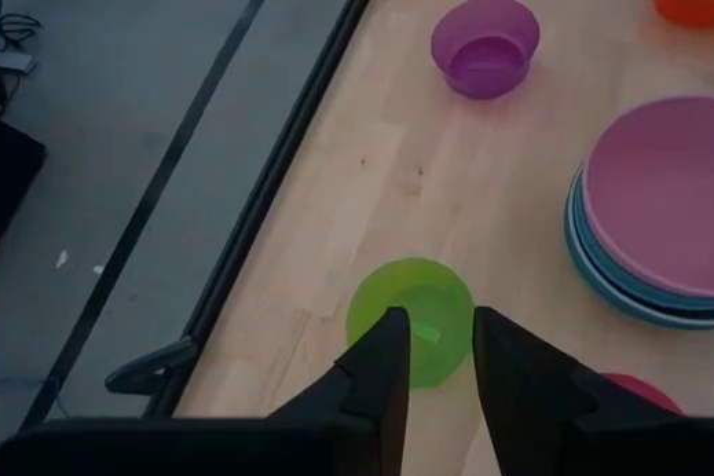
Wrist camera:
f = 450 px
How far must I translate sideways so my jaws align with the pink bowl located at (709, 187)? (Unit: cm)
23.3 cm right
how far sideways is the large blue bowl located at (647, 293) from the tool tip
(Unit: cm)
15.7 cm right
Distance from the jaw tips to the lime green bowl located at (416, 284) along the approach axis? (Unit: cm)
31.5 cm
How far in front of the tool tip does the pink bowl located at (709, 187) sit along the approach axis, ignoring sideways offset? (Unit: cm)
25.6 cm
what's the forward distance to the large blue bowl located at (647, 293) from the fingertips along the gripper's axis
(Unit: cm)
18.3 cm
